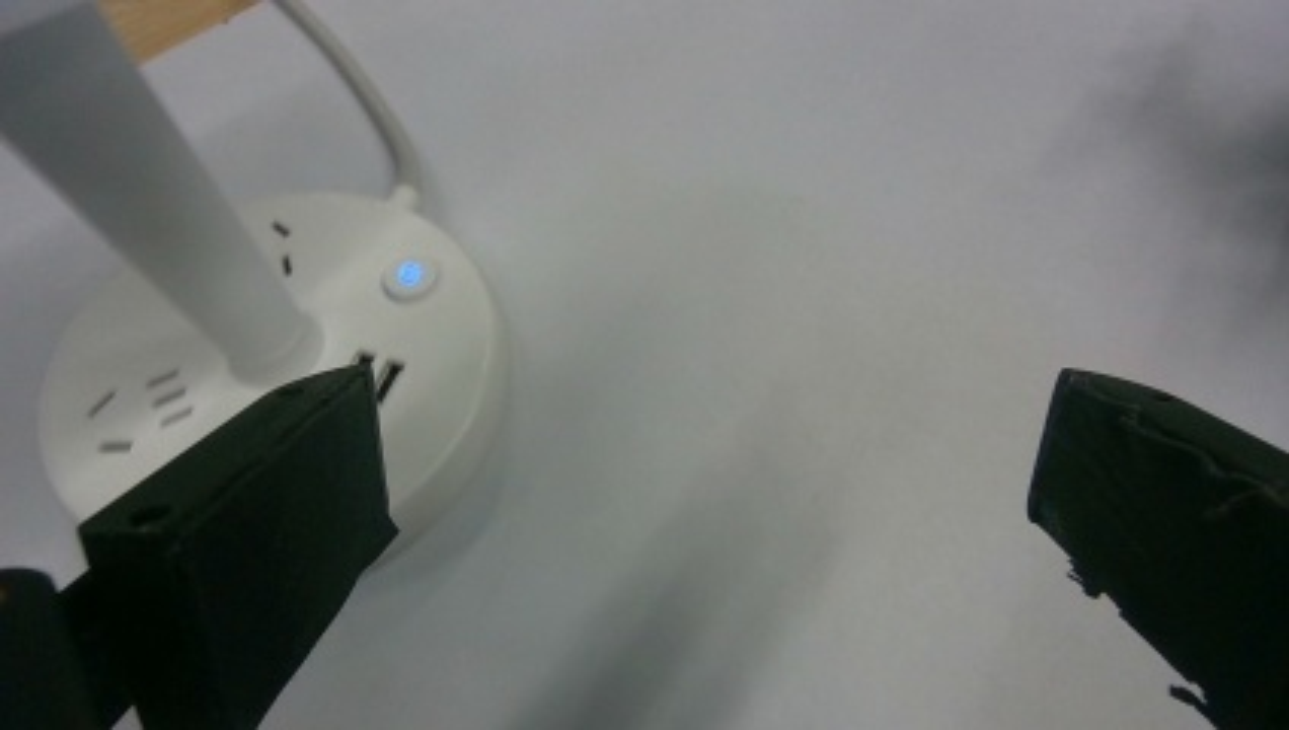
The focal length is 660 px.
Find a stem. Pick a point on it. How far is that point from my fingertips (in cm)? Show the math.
Where the fingertips would meet: pixel (700, 409), depth ~ 11.4 cm
Stem: pixel (153, 196), depth ~ 11.8 cm
Forward = object depth - fingertip depth = 11.8 - 11.4 = 0.4 cm
Right of the fingertips ~ -9.8 cm
Down from the fingertips ~ -3.8 cm
Distance = sqrt(forward**2 + right**2 + down**2) = sqrt(0.4**2 + (-9.8)**2 + (-3.8)**2) = 10.5 cm
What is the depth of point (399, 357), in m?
0.179
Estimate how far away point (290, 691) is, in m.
0.164
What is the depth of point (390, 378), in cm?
17.6
